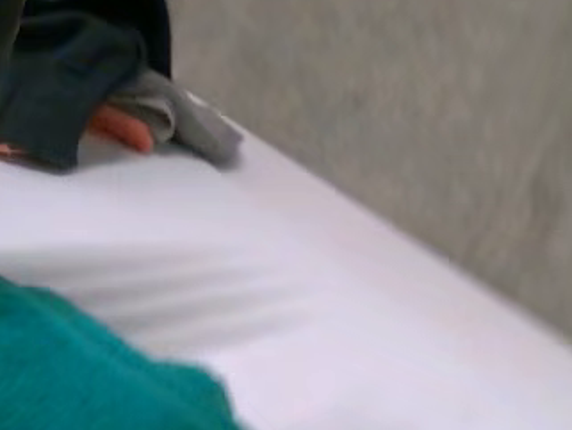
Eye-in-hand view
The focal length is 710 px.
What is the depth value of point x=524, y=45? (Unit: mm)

668

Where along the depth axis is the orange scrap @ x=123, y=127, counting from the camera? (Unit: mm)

604

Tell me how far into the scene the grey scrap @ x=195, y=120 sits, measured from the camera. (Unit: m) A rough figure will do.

0.63

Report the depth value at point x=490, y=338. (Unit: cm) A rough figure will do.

57

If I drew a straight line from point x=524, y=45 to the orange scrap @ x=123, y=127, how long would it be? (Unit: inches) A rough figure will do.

15

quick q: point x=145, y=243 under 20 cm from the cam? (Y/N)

N

